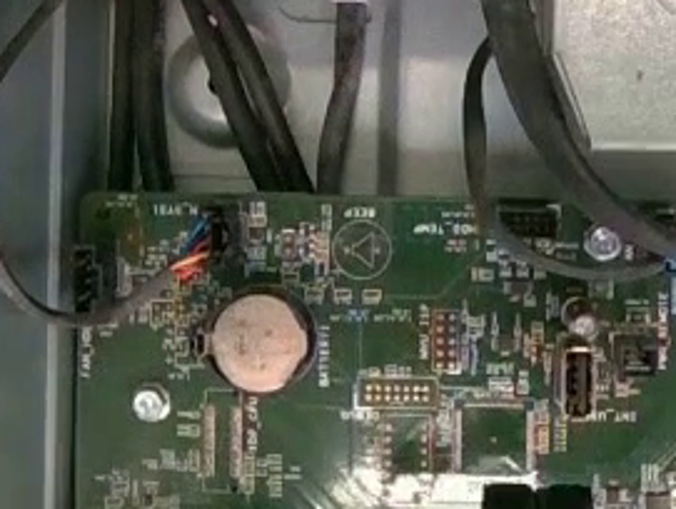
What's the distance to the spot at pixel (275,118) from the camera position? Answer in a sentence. I'd say 0.221 metres.
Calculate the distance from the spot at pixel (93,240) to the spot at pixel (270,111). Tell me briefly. 0.046 metres or so.
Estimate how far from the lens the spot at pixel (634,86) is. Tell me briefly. Depth: 0.121 metres.
